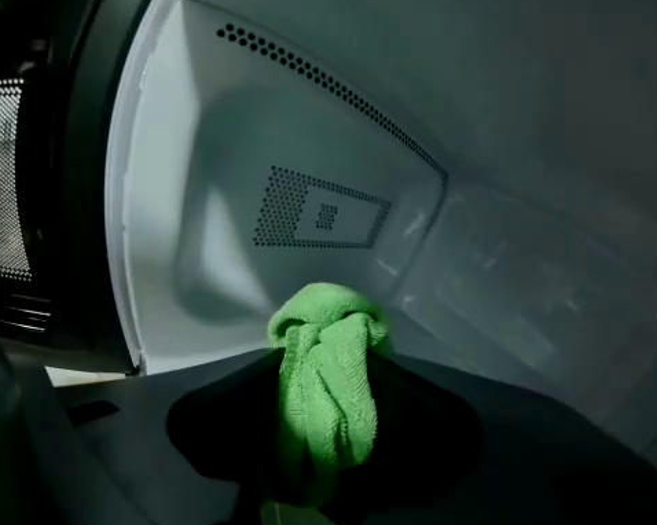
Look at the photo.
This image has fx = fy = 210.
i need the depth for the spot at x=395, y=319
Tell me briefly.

23.7 cm from the camera.

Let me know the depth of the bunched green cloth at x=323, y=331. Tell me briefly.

Estimated at 9.3 cm.

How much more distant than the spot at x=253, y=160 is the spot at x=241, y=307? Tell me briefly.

The gap is 4.4 cm.

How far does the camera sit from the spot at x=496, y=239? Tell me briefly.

Depth: 18.8 cm.

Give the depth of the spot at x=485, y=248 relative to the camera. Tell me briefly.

Maybe 19.6 cm.

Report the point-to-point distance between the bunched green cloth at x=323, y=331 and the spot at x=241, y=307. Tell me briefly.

roughly 8.4 cm

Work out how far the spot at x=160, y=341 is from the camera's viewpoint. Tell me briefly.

I'd estimate 9.9 cm.

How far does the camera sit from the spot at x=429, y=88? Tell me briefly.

9.0 cm, roughly.

